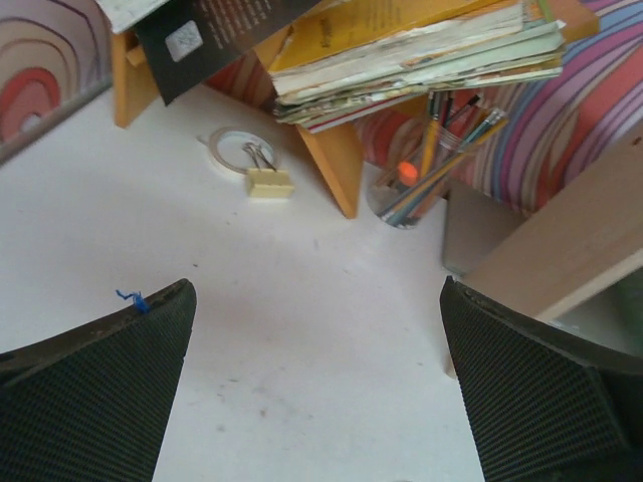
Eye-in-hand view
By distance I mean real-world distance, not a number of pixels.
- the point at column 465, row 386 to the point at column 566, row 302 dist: 23 cm
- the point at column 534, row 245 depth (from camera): 38 cm
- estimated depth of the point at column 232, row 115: 55 cm
